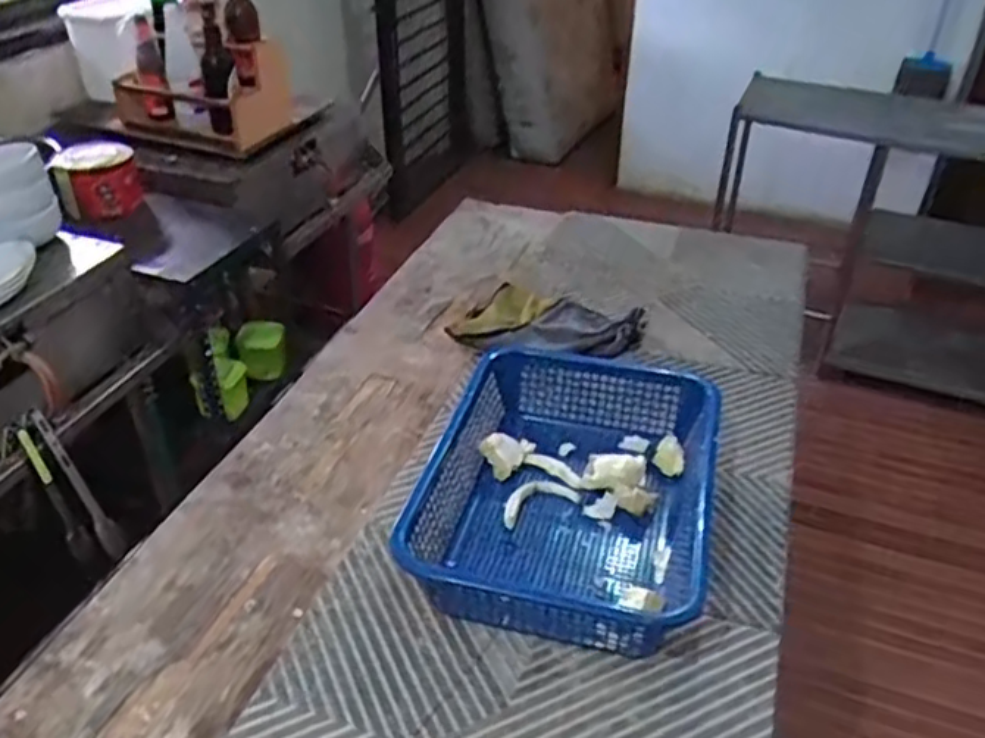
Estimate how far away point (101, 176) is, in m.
1.534
